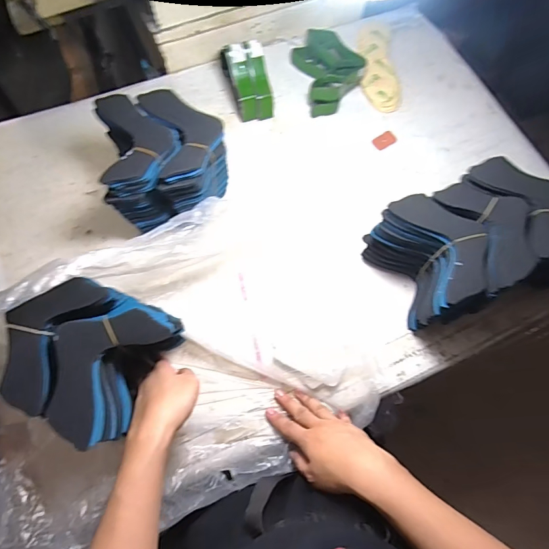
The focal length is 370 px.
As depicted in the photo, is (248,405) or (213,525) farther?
(248,405)

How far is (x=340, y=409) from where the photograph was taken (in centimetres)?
53.8

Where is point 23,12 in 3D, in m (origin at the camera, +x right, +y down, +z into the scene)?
(-0.459, -0.479, 0.673)

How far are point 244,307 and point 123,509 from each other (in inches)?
12.48

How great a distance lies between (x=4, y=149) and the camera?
27.52 inches

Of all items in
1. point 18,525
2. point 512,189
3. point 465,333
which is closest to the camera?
point 18,525

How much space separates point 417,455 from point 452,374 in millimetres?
399

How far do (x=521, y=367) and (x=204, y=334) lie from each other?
157.2 centimetres

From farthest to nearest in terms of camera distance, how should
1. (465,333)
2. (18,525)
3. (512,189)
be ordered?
(465,333), (512,189), (18,525)

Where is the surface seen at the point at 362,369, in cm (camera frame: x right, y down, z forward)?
(13.6, 14.6, 56.7)

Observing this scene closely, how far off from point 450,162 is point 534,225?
24.6 centimetres

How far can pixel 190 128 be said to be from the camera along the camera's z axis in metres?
0.54

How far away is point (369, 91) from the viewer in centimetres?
74.9

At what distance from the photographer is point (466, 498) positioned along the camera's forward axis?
149.9cm

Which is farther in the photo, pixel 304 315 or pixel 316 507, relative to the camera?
pixel 304 315

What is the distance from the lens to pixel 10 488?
0.40 m

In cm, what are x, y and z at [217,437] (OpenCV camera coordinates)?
(-8.2, 23.4, 52.8)

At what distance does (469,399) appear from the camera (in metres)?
1.62

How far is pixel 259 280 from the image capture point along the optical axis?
0.62 metres

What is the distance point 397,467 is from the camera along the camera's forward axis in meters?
0.39

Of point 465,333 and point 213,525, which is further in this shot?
point 465,333

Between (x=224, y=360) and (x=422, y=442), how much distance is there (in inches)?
57.59

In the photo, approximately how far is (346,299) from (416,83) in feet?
1.71
